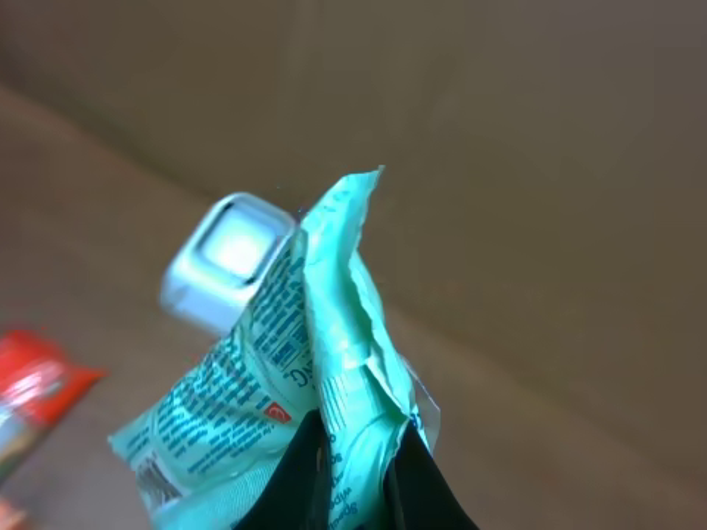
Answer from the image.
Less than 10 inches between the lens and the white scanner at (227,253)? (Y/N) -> N
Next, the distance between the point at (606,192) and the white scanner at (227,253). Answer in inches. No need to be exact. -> Approximately 15 inches
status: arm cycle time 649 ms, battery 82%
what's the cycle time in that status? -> 649 ms
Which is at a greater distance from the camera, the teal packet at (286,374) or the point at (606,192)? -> The point at (606,192)
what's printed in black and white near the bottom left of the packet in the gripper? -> a barcode
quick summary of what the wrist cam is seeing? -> Black gripper fingers hold a crinkled teal packet over a brown surface, with a white and silver boxy object behind it and a blurry red package off to the left.
